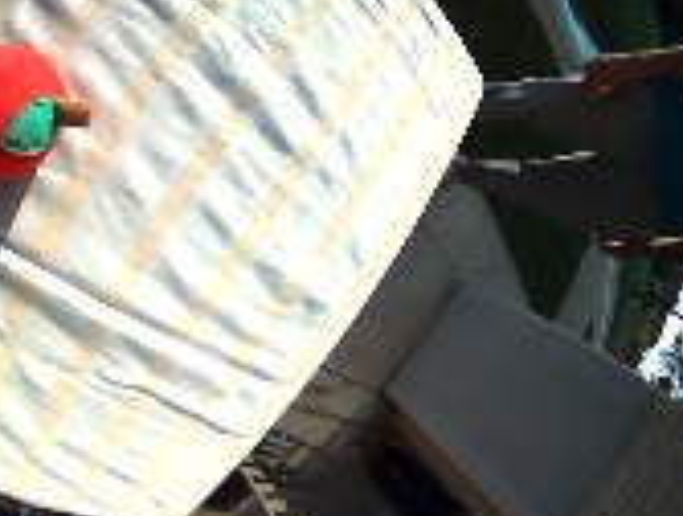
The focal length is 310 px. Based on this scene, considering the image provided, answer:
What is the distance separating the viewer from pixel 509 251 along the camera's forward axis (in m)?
2.16

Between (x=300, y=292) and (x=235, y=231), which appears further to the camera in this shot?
(x=300, y=292)

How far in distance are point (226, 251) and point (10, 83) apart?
18.3 centimetres

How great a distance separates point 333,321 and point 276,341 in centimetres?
6.4

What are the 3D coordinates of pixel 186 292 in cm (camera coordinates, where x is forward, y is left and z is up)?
(21.8, 11.9, -2.9)

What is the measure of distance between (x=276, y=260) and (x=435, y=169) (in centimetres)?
20.4

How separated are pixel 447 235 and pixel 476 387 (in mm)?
791

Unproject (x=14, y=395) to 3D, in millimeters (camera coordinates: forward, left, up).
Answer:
(149, 263, -126)

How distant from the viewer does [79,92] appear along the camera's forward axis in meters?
0.13

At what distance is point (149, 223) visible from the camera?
186mm

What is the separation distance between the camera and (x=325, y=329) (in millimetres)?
315

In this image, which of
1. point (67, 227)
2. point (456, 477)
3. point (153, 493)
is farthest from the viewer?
point (456, 477)

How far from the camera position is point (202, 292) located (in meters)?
0.23

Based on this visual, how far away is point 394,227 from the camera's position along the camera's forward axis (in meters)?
0.33

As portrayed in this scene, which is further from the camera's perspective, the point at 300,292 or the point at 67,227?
the point at 300,292

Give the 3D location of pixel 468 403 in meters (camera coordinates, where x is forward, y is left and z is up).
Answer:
(1.515, -0.685, -0.731)

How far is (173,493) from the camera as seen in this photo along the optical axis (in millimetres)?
280

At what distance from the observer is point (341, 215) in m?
0.28

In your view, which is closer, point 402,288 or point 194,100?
point 194,100

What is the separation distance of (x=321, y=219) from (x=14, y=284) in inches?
9.95

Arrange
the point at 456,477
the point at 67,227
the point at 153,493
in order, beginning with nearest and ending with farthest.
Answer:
the point at 67,227 < the point at 153,493 < the point at 456,477

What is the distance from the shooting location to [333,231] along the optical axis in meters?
0.28

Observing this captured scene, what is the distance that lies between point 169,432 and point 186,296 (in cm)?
15.3
